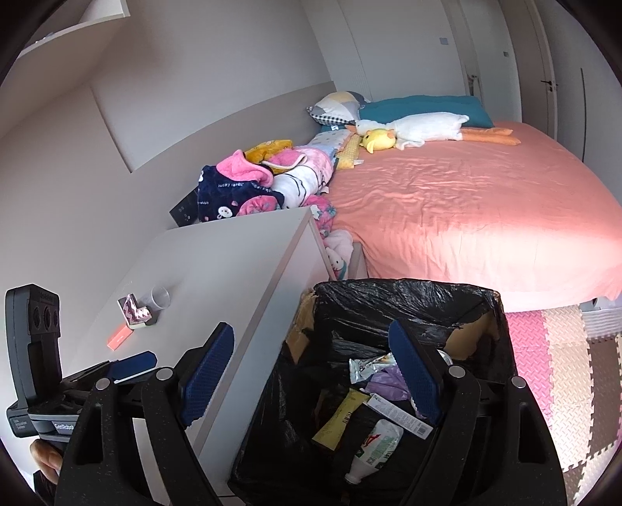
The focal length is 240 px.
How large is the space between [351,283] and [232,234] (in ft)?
0.82

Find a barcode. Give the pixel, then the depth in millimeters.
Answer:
(400, 415), 350 millimeters

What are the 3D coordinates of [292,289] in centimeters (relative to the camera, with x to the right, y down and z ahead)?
(-2.9, 4.3, 37.6)

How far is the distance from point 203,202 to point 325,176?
0.53 meters

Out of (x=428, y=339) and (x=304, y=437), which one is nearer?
(x=304, y=437)

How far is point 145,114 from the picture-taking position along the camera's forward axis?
0.51 metres

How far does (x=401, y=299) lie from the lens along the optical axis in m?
0.36

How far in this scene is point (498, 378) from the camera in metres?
0.21

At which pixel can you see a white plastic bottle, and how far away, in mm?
(375, 448), 310 mm

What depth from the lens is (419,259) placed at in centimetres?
76.5

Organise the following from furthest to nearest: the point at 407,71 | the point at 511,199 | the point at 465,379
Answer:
the point at 407,71
the point at 511,199
the point at 465,379

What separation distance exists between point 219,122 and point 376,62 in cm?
224.3

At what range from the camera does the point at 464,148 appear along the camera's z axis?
3.388 ft

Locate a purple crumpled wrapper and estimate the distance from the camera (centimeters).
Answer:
(383, 383), 41.7 centimeters

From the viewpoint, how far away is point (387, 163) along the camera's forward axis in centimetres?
111.8

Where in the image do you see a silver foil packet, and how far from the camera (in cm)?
[366,364], 43.7 cm

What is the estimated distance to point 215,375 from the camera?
87 mm

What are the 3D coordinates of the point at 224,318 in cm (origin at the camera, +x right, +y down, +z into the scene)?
(-11.5, 7.5, 29.6)

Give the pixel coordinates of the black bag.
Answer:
(404, 300)

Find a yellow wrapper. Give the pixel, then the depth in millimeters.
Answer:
(342, 419), 377 millimeters

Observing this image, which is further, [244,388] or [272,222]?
[272,222]

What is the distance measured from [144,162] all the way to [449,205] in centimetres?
103.8

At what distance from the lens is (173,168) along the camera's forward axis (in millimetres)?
648
